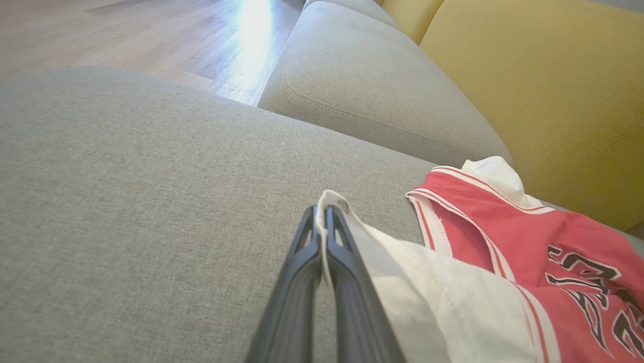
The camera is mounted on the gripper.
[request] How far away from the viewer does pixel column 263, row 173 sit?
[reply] 0.210 metres
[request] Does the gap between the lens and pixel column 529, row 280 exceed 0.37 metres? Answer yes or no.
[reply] no
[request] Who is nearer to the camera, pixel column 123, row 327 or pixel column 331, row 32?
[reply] pixel column 123, row 327
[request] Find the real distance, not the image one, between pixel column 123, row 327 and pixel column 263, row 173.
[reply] 0.131 metres
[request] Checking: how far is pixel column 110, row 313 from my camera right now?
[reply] 0.111 metres
